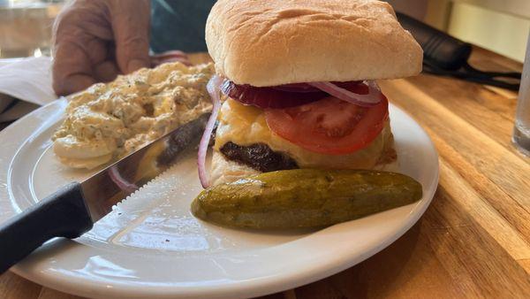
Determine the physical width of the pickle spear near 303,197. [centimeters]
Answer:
around 2.7 cm
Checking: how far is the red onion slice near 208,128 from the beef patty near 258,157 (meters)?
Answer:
around 0.058 m
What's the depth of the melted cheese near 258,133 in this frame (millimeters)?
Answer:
around 380 mm
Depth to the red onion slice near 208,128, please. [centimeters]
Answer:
around 42.6 cm
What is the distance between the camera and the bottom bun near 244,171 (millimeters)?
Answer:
around 382 mm
